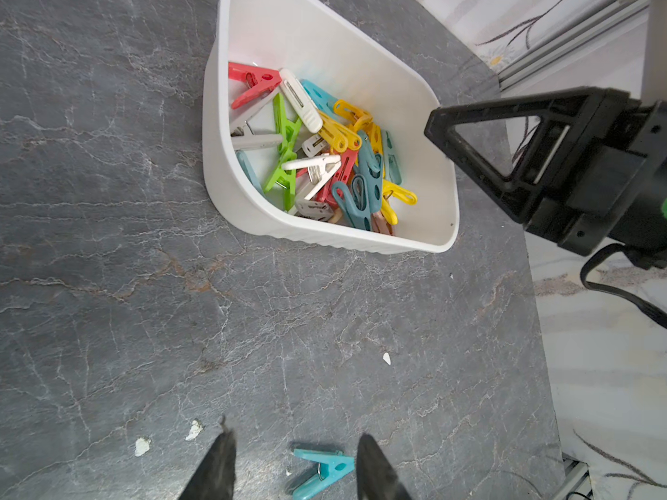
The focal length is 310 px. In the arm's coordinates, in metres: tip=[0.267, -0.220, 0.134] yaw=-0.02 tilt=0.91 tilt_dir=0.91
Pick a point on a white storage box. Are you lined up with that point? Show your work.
White storage box: pixel (281, 30)
Going straight down, the gripper lands at: (292, 445)
Gap right in the picture ~ 0.048 m (measured parallel to the ground, though from here the point appears left of the landing spot)
Gap up in the picture ~ 0.244 m
Picture right, in the arm's axes = (cos(yaw), sin(yaw)) = (cos(-0.02), sin(-0.02)) = (1.000, -0.020)
Picture up, in the arm's axes = (-sin(yaw), cos(yaw)) = (0.020, 1.000)
Move = gap right * picture right + gap up * picture up = 0.048 * (1.000, -0.020) + 0.244 * (0.020, 1.000) = (0.053, 0.243) m
New position = tip + move = (0.267, -0.220) + (0.053, 0.243) = (0.320, 0.023) m
Distance to move = sqrt(0.053**2 + 0.243**2) = 0.249 m
Lined up (within 0.02 m)? 0.249 >= 0.02, so no
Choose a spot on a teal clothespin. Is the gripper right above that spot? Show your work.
Teal clothespin: pixel (333, 465)
Going straight down, the gripper lands at: (292, 445)
Gap right in the picture ~ 0.119 m
Gap up in the picture ~ -0.057 m
Picture right, in the arm's axes = (cos(yaw), sin(yaw)) = (cos(-0.02), sin(-0.02)) = (1.000, -0.020)
Picture up, in the arm's axes = (-sin(yaw), cos(yaw)) = (0.020, 1.000)
Move = gap right * picture right + gap up * picture up = 0.119 * (1.000, -0.020) + (-0.057) * (0.020, 1.000) = (0.118, -0.059) m
New position = tip + move = (0.267, -0.220) + (0.118, -0.059) = (0.385, -0.279) m
Distance to move = sqrt(0.118**2 + (-0.059)**2) = 0.132 m
Lined up (within 0.02 m)? 0.132 >= 0.02, so no
